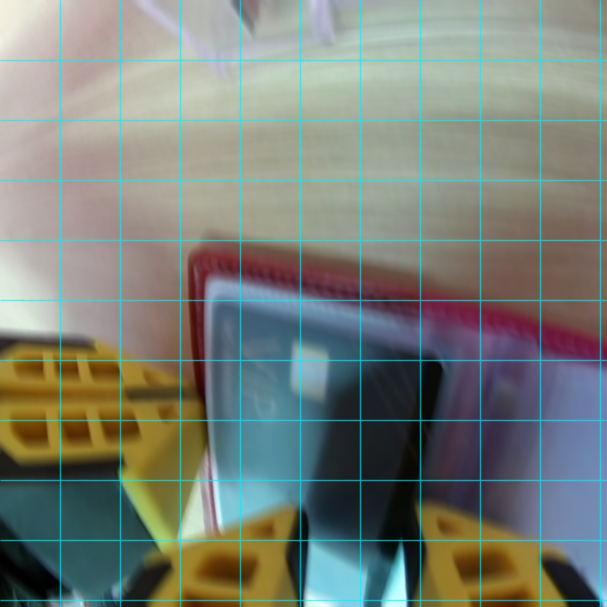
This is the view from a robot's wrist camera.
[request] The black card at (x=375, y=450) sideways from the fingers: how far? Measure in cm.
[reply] right: 0.3
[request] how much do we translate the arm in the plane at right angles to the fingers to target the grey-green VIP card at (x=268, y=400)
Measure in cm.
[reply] left: 2.1 and up: 2.5
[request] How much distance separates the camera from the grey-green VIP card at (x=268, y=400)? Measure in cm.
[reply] 9.3
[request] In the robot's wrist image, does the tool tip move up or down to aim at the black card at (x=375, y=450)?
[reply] up
